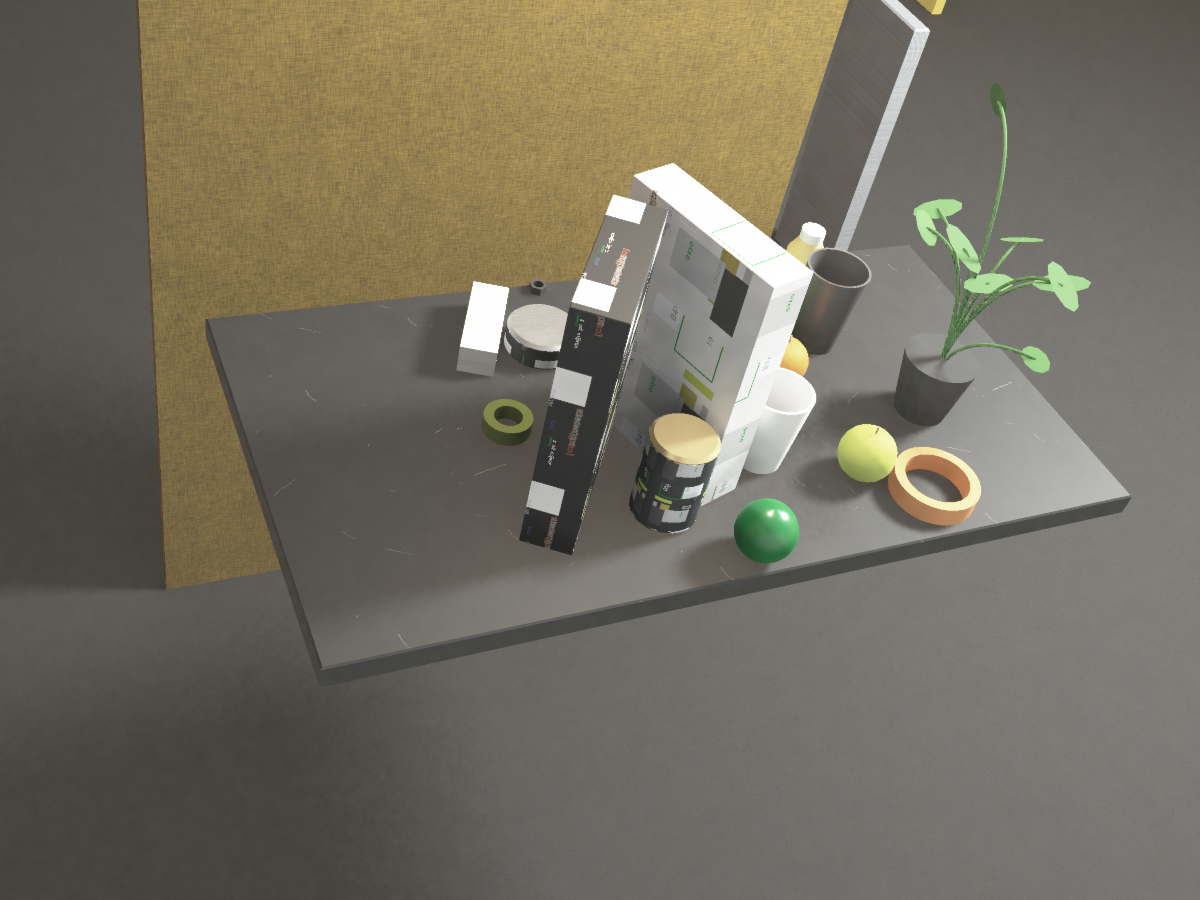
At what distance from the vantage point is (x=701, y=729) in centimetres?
228.2

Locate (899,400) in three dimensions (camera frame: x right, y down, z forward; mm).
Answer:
(358, -59, 1626)

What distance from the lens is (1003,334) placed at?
3292mm

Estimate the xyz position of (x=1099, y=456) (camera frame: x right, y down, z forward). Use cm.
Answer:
(110.7, 1.4, 301.8)

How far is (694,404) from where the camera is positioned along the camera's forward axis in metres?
1.402

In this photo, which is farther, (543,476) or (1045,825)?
(1045,825)

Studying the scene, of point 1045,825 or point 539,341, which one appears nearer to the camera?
point 539,341

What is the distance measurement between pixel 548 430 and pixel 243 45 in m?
0.727

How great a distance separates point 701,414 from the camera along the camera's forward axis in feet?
4.591

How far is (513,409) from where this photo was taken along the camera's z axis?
4.886 feet

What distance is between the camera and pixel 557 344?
155.4 centimetres

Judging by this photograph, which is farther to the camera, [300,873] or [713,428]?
[300,873]

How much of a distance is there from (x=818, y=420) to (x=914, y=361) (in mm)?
129

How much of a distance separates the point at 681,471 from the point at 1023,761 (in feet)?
4.299

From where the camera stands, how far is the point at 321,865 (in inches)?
78.01

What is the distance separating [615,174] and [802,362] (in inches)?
22.61

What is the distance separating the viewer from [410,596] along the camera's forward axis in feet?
4.250

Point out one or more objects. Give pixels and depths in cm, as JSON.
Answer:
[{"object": "ball", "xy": [766, 531], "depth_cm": 136.8}]
